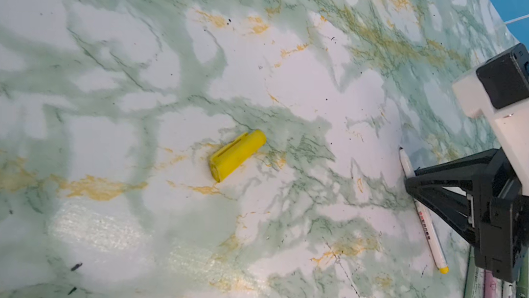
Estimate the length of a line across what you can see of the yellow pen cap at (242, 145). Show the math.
Actual size ≈ 4.1 cm
Edge pixels: (211, 173), (260, 130)
Apparent size = √((260 − 211)² + (173 − 130)²) = 65 px
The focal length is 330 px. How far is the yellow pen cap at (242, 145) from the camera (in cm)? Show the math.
Distance = focal length × actual size ÷ apparent size = 330 × 4.1 ÷ 65 = 20.8 cm
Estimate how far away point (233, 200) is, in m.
0.21
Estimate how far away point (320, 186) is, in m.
0.25
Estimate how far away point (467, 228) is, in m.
0.28
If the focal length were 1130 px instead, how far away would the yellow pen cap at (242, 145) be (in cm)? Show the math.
Distance = focal length × actual size ÷ apparent size = 1130 × 4.1 ÷ 65 = 71.3 cm
